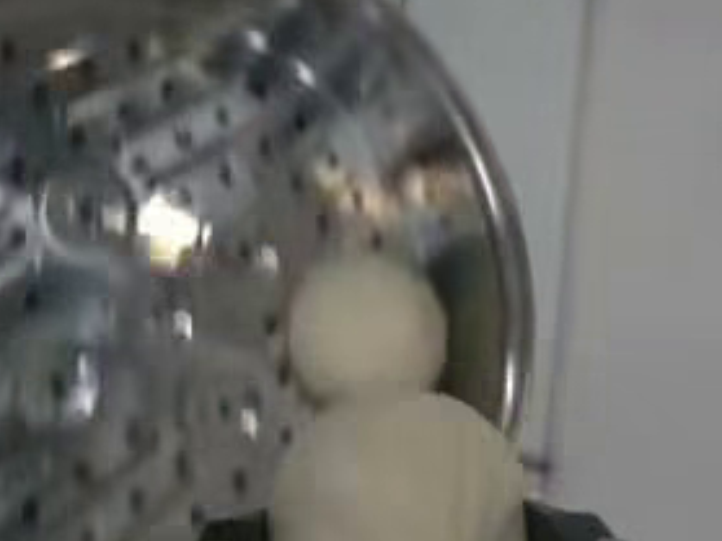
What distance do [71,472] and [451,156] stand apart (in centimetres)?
21.5

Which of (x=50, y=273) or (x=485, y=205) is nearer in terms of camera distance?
(x=50, y=273)

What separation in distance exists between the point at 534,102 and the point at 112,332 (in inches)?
18.14

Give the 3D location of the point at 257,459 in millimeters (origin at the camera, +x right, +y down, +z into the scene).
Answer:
(-46, 84, 376)

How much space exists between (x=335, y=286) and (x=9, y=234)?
0.452ft

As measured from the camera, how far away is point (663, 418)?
0.567 metres

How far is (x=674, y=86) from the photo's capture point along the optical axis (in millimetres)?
664

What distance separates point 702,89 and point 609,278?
6.02 inches

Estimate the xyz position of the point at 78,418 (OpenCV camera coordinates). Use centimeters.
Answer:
(-11.5, 6.0, 34.3)

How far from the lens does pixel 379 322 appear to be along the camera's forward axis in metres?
0.374

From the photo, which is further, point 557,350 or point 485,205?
point 557,350

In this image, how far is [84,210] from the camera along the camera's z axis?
365mm

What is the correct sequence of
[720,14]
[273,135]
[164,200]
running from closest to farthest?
[164,200]
[273,135]
[720,14]

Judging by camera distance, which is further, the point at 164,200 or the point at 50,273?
the point at 164,200

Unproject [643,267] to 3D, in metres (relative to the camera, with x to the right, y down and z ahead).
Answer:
(0.207, -0.001, 0.628)

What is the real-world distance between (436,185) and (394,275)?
0.049m

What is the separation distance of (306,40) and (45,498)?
23.2 centimetres

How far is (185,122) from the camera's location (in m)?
0.398

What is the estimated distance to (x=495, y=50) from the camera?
703 mm

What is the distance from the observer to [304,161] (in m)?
0.421

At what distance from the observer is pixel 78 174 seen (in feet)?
1.206

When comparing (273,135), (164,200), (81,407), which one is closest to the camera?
(81,407)

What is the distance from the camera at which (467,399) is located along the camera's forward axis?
386 mm
